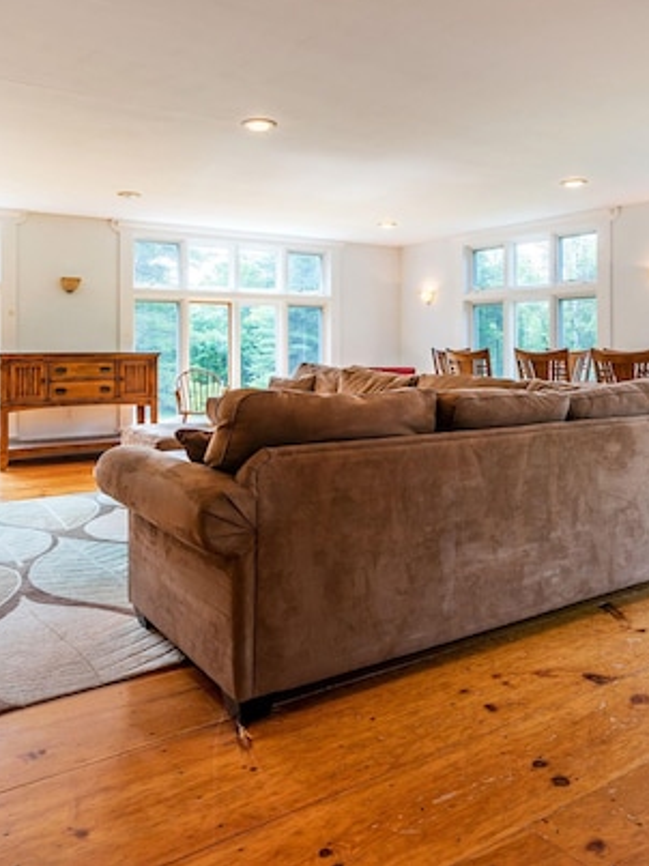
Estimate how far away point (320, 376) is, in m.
4.789
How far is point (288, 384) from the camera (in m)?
4.941
